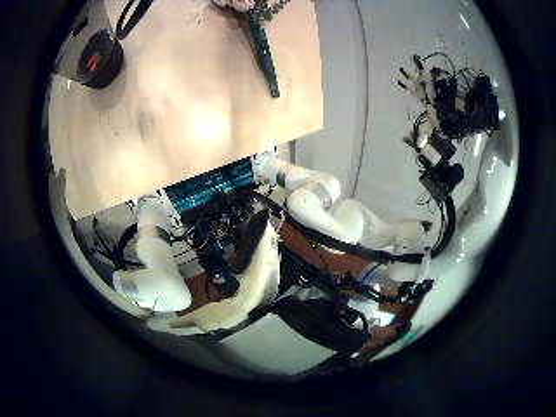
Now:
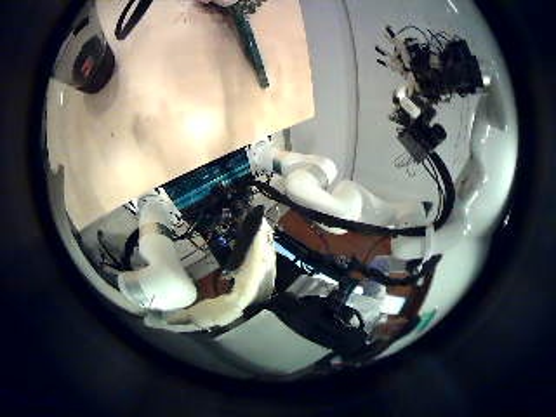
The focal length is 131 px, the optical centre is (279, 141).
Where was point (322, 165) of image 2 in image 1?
[326, 184]
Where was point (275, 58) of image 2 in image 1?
[288, 69]
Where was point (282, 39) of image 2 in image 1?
[296, 48]
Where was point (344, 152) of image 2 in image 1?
[348, 166]
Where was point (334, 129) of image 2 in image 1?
[340, 142]
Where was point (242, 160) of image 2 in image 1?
[246, 169]
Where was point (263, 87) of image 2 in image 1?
[273, 98]
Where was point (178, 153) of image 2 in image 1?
[181, 158]
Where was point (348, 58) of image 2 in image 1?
[360, 71]
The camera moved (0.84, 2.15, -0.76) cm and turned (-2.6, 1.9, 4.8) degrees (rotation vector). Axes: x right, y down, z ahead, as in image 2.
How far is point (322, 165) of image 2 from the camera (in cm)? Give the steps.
In image 1: (326, 184)
Lens distortion: small
With the camera's turn undone = (326, 184) rotated by (2.6, -1.9, -4.8) degrees = (324, 173)
Shift in y = 173 - 165 = 8 px, too small to triangulate
Depth ≈ 34.3 cm
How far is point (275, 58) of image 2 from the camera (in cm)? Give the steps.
In image 1: (288, 69)
Lens distortion: too large to triangulate
Depth ≈ 48.1 cm
